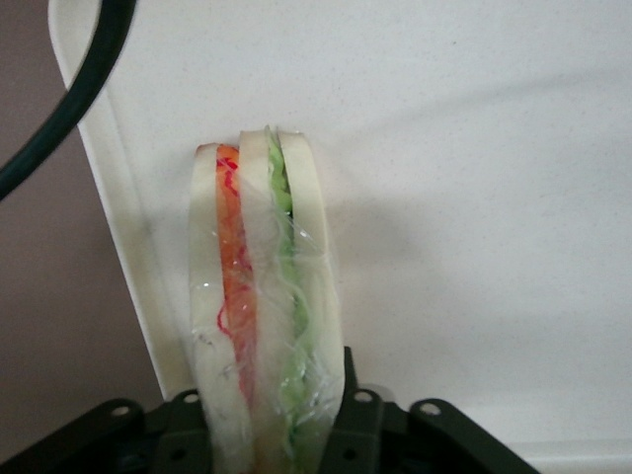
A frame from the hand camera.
Q: Which of the sandwich at pixel [265, 316] and the tray at pixel [474, 197] sits nearer to my fingertips?
A: sandwich
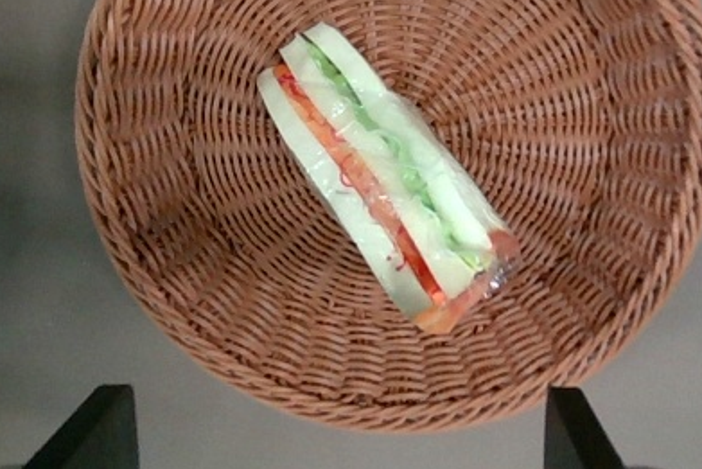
Q: Which of the basket at pixel [593, 2] and the sandwich at pixel [385, 171] sits nearer to my fingertips?
A: sandwich
